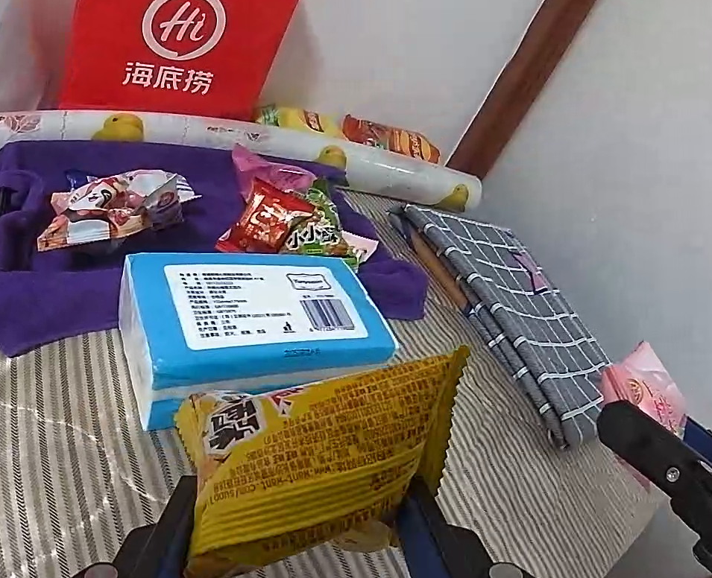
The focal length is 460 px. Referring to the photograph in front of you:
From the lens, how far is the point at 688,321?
55.0cm

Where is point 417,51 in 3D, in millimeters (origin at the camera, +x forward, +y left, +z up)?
(672, -107, 389)

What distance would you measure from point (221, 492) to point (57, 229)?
240mm

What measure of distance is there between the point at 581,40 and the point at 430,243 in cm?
53.9

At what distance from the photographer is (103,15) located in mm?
339

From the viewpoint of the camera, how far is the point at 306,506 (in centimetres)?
8.8

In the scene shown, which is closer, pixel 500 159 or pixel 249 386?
pixel 249 386

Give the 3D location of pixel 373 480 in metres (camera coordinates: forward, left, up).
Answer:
(0.093, -0.004, -0.041)

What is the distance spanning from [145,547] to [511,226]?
835 mm

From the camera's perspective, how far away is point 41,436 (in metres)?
0.19

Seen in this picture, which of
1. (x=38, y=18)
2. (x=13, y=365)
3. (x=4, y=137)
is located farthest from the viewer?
(x=38, y=18)

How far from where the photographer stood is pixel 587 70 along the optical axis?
66.8 cm

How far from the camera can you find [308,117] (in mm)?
604

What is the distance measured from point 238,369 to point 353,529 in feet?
0.48

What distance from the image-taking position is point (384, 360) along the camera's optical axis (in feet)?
0.96

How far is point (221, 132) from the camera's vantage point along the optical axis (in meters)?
0.45

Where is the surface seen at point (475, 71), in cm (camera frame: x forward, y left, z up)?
(74.6, -22.1, 39.8)

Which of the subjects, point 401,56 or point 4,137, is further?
point 401,56

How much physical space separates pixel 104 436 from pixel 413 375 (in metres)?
0.19

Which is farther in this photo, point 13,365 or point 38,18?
point 38,18

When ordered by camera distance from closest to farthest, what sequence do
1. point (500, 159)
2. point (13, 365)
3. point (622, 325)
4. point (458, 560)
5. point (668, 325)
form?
point (458, 560), point (13, 365), point (668, 325), point (622, 325), point (500, 159)

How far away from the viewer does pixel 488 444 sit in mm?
345

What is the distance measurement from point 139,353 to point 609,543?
0.42 metres
